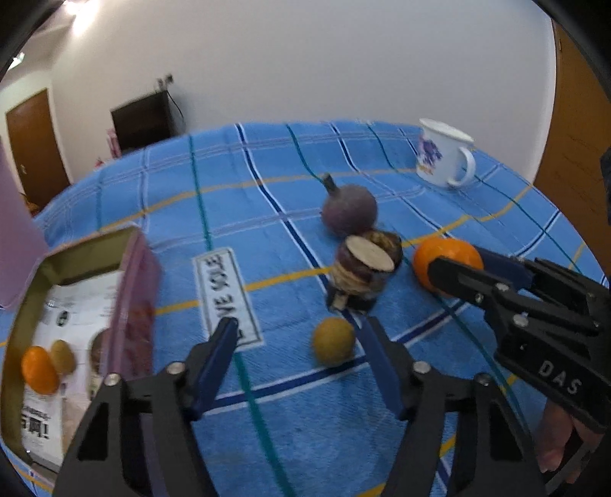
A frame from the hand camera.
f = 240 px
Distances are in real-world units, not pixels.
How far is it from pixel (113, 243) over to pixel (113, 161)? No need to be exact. Around 9 inches.
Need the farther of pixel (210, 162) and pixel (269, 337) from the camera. Pixel (210, 162) is deeper.
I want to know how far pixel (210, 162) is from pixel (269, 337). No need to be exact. About 10 inches, straight-line.
